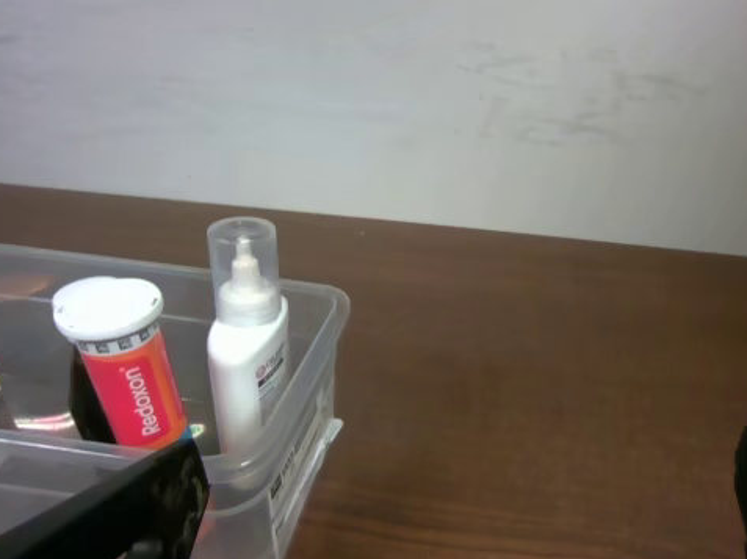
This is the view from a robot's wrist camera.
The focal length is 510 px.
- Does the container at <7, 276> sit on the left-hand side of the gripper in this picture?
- Yes
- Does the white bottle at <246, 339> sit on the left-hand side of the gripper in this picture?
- Yes
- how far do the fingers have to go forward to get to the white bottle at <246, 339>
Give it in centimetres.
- Approx. 13.3 centimetres
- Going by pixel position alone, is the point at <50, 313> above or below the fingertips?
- Above
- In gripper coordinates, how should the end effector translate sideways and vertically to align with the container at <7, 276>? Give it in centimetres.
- 26.2 centimetres left, 5.0 centimetres down
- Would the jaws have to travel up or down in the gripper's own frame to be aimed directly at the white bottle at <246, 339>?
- Down
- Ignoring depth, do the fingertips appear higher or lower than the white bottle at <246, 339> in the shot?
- Lower
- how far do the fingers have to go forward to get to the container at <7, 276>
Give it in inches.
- Approx. 7.7 inches
